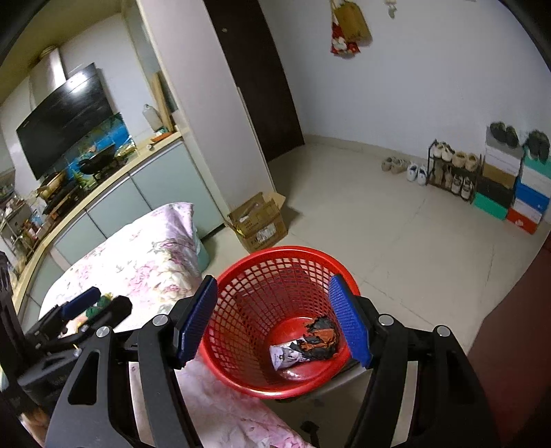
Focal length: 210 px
1. Is the cardboard box at (257, 223) too wide for fingers limited to a 20cm opening? Answer in JSON.
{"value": true}
2. Versus the cardboard box at (257, 223), is the red basket at (274, 289) closer or farther in camera depth? Answer in JSON.
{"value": "closer"}
